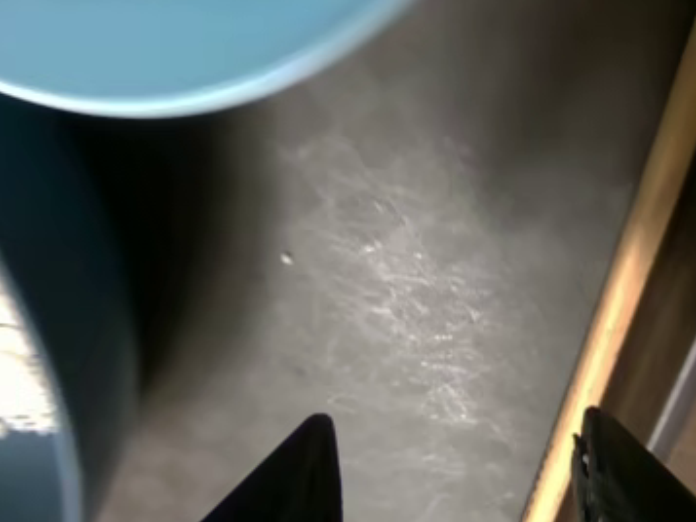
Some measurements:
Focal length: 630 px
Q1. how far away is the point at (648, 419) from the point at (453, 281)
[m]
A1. 0.05 m

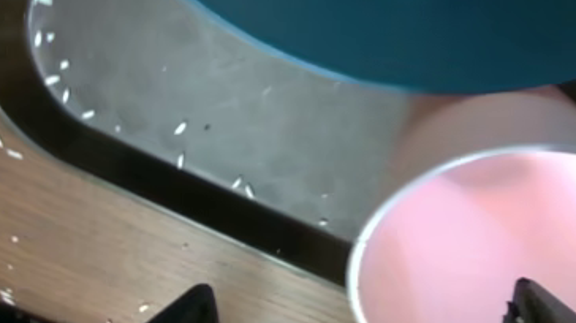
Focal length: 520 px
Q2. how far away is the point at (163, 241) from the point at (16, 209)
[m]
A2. 0.07 m

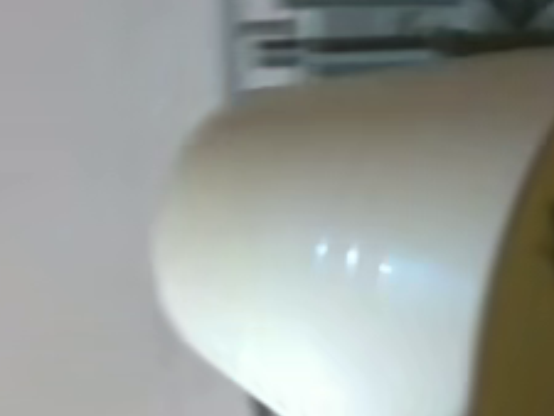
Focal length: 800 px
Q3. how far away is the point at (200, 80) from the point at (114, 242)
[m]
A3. 0.15 m

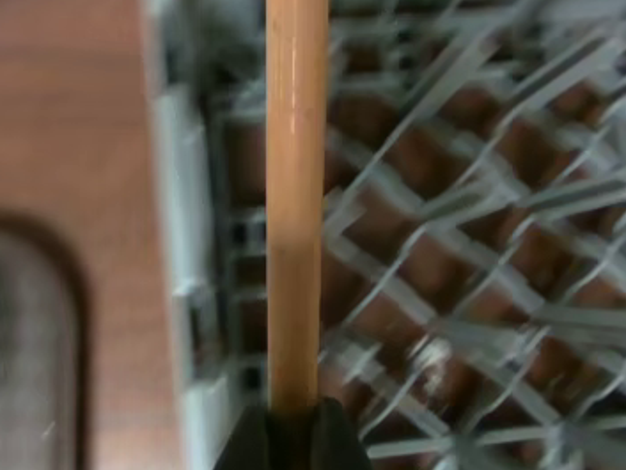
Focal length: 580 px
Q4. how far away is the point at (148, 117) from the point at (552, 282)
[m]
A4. 0.22 m

